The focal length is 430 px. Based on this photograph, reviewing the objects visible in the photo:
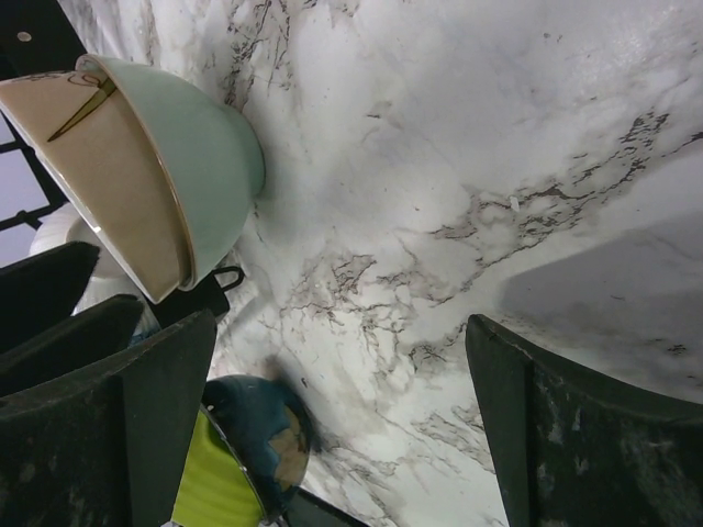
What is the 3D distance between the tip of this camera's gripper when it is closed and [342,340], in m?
0.109

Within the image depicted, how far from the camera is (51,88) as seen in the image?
0.536 ft

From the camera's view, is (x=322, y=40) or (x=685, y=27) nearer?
(x=685, y=27)

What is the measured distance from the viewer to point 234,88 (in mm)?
227

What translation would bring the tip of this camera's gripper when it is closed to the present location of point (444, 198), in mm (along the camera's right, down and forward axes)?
(37, -44, 2)

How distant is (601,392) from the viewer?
0.254 feet

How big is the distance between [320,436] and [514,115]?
311 mm

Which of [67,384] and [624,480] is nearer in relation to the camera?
[624,480]

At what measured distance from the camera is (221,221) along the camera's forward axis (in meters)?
0.202

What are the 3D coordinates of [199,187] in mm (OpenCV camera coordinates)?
(-67, -34, 185)

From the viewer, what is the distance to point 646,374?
0.122 m

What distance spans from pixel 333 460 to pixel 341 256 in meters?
0.219

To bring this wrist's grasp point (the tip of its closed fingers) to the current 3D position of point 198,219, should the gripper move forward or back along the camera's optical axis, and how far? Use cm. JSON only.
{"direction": "forward", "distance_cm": 3.8}

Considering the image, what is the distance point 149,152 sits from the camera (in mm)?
171

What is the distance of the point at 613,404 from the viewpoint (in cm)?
7.0

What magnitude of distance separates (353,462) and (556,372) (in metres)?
0.273

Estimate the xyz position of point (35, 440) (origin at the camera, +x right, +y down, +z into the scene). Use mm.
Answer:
(-50, 28, 67)

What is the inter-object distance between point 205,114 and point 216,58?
52 mm

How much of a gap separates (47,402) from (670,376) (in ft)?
0.484

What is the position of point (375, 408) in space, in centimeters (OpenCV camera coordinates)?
(1.2, 8.7, 26.1)

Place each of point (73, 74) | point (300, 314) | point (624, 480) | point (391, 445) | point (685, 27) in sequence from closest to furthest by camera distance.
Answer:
point (624, 480) < point (685, 27) < point (73, 74) < point (391, 445) < point (300, 314)

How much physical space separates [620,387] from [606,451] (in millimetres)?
21

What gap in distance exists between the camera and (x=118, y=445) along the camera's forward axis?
90mm

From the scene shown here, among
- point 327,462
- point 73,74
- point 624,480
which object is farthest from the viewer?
point 327,462

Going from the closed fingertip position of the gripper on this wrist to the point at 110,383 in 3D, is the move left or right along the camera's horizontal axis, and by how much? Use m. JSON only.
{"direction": "left", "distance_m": 0.044}

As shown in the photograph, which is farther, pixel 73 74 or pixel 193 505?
pixel 193 505

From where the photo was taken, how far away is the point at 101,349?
0.164 meters
